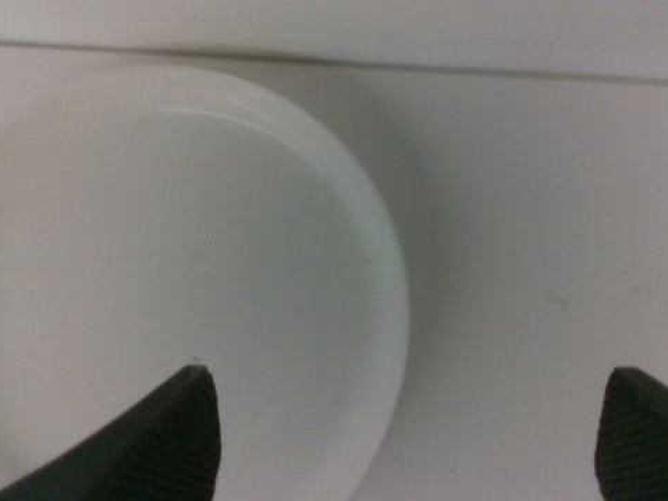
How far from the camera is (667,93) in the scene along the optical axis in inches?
10.22

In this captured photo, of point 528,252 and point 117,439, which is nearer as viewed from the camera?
point 117,439

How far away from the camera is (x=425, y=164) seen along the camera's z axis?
258 mm

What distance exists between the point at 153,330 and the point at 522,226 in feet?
0.501

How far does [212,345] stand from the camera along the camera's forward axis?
0.248 m

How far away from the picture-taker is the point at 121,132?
0.265 meters

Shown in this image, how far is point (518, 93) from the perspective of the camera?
0.263 metres

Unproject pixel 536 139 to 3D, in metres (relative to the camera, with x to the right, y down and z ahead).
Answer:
(0.084, -0.046, 0.259)

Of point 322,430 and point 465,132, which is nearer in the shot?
point 322,430

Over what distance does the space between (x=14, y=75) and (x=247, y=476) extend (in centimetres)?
19.1

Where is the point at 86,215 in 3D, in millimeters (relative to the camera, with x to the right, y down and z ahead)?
(-100, -14, 260)

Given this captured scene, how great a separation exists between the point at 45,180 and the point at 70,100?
0.035 meters

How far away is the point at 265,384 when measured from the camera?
24.4 cm

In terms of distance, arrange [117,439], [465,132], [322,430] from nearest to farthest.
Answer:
[117,439] → [322,430] → [465,132]

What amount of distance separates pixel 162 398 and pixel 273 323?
0.480 ft

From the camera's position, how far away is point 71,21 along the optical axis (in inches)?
9.62

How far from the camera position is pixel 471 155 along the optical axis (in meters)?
0.259
